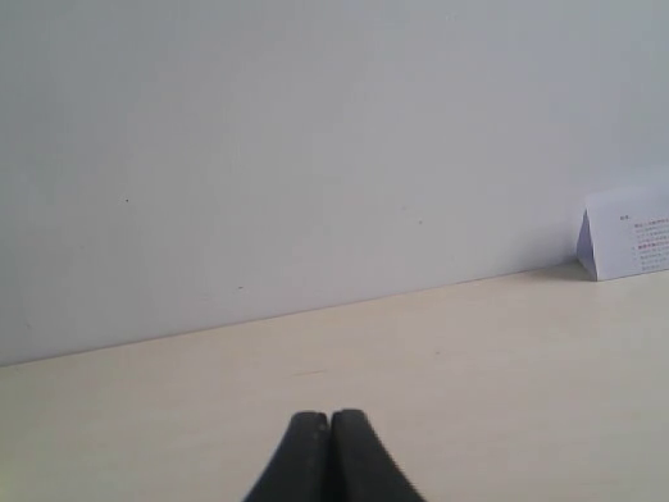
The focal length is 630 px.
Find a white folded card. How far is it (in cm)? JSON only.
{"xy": [664, 231], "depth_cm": 64.5}
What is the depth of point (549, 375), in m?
0.492
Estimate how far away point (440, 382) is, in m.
0.508
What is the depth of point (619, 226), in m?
0.644
